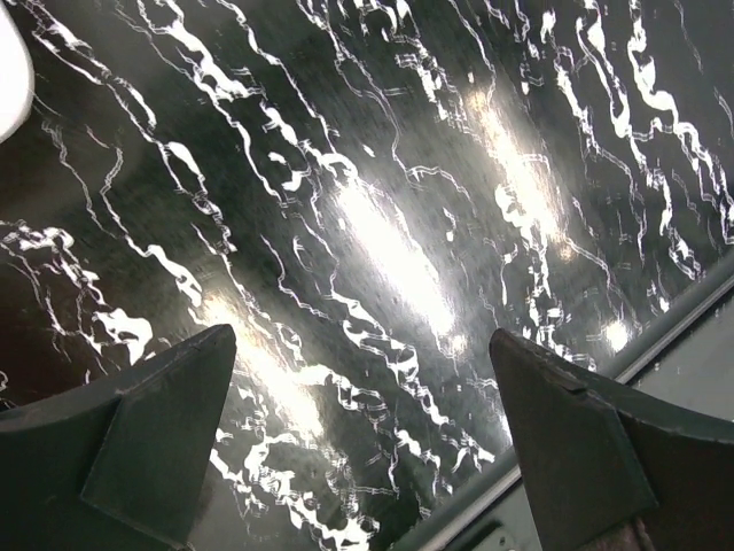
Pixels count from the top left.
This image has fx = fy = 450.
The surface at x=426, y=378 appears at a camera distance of 38.3 centimeters.
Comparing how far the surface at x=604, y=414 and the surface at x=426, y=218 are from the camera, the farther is the surface at x=426, y=218.
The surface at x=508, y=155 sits 37.0 centimeters from the camera.
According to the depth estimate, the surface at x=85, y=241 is 30.5 centimeters from the camera.
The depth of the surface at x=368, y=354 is 36.7 centimeters.
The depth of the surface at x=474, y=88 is 35.5 centimeters.
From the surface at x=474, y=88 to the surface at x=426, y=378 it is 24.0 centimeters.
